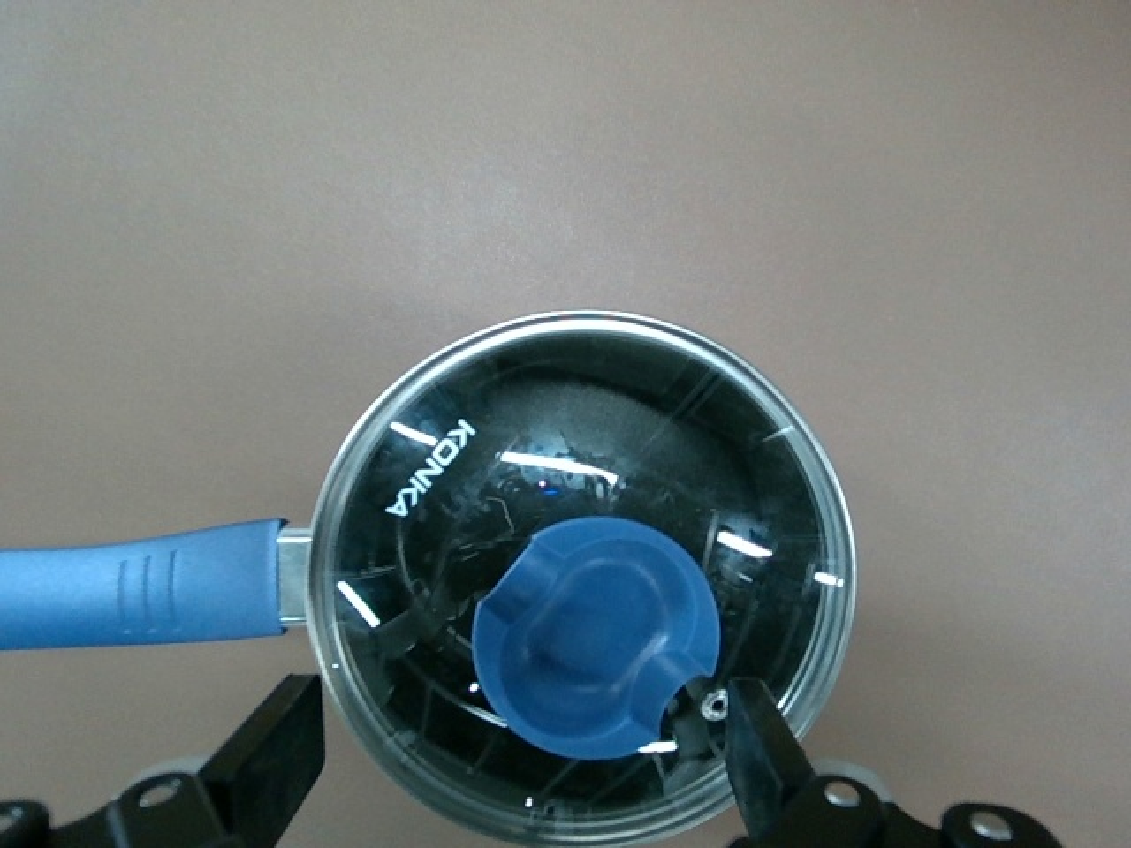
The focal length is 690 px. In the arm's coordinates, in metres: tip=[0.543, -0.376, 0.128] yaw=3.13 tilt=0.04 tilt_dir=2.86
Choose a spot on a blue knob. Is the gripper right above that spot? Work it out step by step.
Blue knob: at (598, 631)
Spot straight below the gripper: (528, 684)
Gap right in the image ≈ 0.018 m
Gap up in the image ≈ 0.010 m
Image right, in the arm's axes = (cos(yaw), sin(yaw)) = (cos(3.13), sin(3.13)) = (-1.000, 0.012)
Image up, in the arm's axes = (-sin(yaw), cos(yaw)) = (-0.012, -1.000)
Move = gap right * image right + gap up * image up = 0.018 * (-1.000, 0.012) + 0.010 * (-0.012, -1.000) = (-0.018, -0.010) m
Target = tip + move = (0.543, -0.376) + (-0.018, -0.010) = (0.525, -0.386) m
Distance to move = sqrt((-0.018)^2 + (-0.010)^2) = 0.021 m
Lined up (within 0.02 m)? 0.021 >= 0.02, so no
